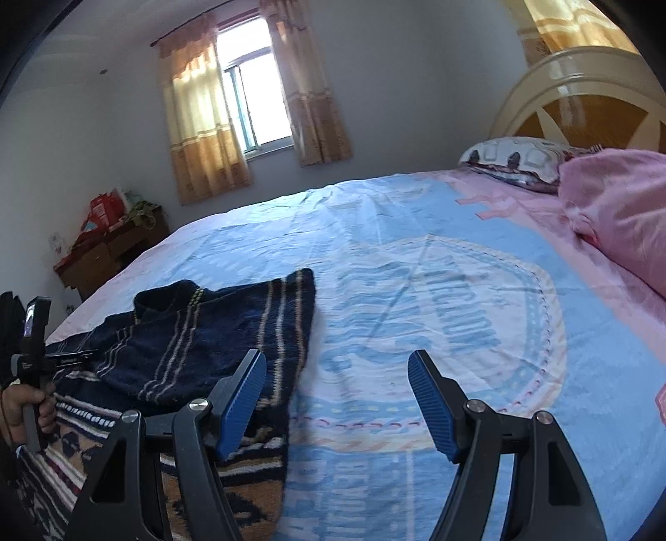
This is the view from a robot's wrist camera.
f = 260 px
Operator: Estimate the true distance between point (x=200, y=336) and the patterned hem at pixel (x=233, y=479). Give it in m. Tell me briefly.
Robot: approx 0.179 m
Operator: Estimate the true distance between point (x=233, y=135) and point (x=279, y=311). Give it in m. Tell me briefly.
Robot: approx 2.079 m
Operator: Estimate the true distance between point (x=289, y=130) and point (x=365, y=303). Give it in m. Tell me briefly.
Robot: approx 2.031 m
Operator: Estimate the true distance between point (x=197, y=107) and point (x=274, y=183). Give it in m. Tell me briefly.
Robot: approx 1.049 m
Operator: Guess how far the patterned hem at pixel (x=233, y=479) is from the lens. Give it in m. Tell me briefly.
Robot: Its depth is about 0.114 m.
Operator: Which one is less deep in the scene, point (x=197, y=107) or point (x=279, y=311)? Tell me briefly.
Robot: Point (x=279, y=311) is closest.
